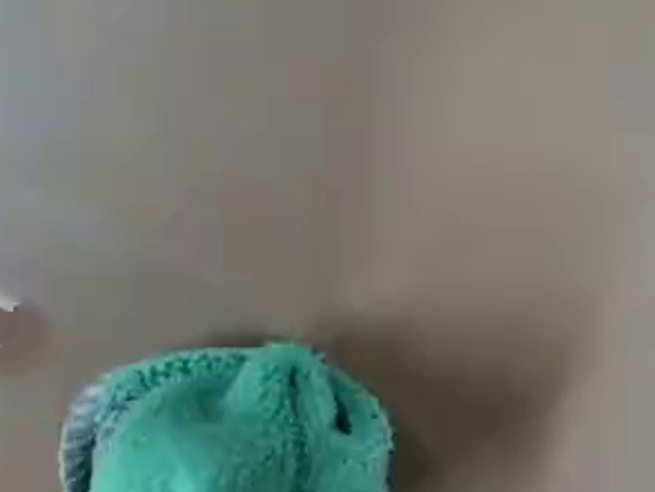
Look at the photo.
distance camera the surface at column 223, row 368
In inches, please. 5.4 inches.
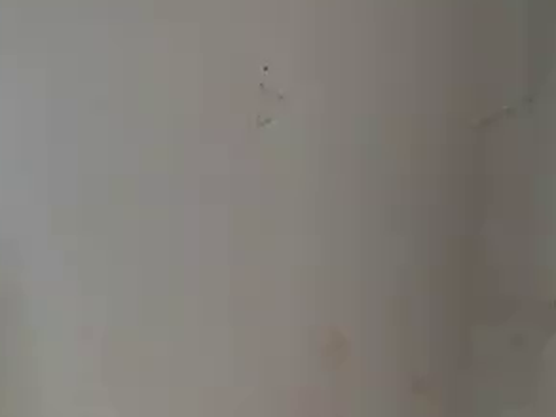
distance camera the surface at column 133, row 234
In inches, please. 16.3 inches.
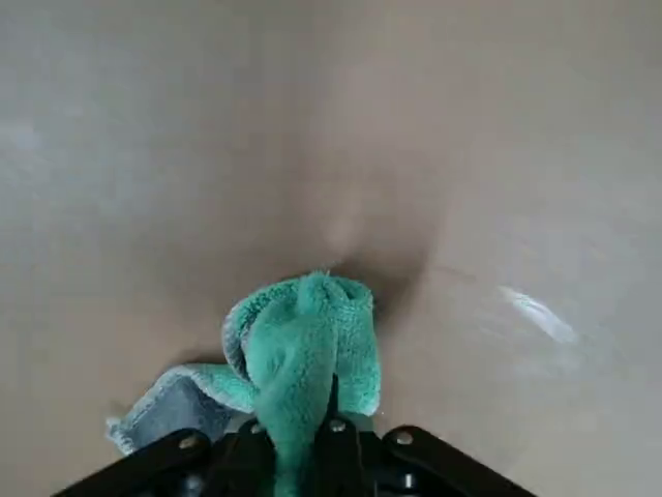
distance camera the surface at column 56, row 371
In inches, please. 7.6 inches.
